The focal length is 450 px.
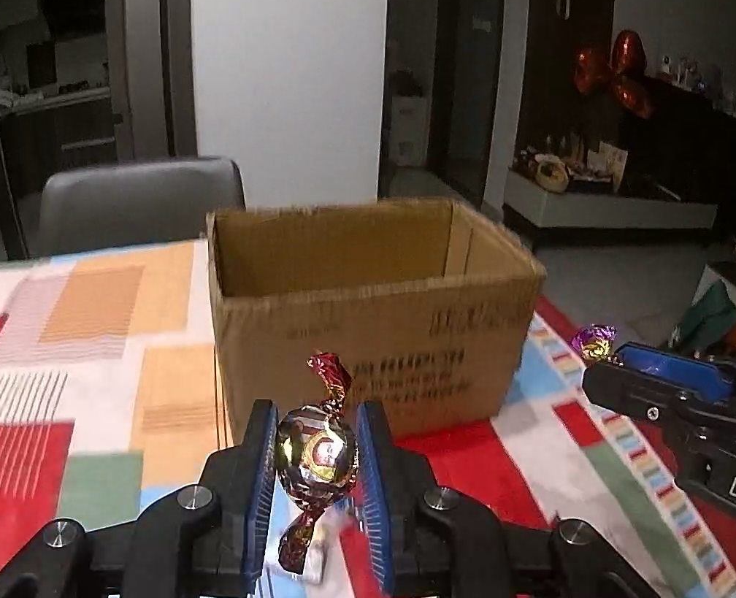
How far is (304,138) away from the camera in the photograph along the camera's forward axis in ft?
4.497

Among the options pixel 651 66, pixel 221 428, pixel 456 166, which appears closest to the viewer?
pixel 221 428

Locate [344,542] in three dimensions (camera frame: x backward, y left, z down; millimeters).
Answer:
(-282, 13, 171)

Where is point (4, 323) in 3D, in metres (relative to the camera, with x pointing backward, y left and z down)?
(-0.436, 0.461, 0.032)

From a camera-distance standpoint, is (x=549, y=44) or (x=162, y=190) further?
(x=549, y=44)

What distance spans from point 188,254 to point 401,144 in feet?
10.598

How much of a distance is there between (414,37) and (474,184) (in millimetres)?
1435

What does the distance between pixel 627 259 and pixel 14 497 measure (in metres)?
2.992

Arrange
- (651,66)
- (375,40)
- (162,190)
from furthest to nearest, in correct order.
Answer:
(651,66) > (375,40) > (162,190)

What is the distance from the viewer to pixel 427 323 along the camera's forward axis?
0.297 m

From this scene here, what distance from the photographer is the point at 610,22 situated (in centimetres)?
207.7

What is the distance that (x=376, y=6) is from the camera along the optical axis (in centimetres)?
119.0

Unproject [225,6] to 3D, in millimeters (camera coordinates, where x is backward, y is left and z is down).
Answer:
(-1065, 393, -865)

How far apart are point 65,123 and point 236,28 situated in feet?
7.873

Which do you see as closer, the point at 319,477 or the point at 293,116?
the point at 319,477

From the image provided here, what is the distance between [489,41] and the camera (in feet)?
8.298

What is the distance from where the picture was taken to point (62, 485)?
0.277 metres

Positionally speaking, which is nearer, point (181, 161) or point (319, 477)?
point (319, 477)

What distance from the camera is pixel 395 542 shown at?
0.072m

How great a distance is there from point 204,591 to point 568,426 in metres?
0.400

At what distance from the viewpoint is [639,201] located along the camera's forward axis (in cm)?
241.5

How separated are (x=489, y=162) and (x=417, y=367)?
2.771 m

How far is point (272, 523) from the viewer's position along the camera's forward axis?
0.946 feet
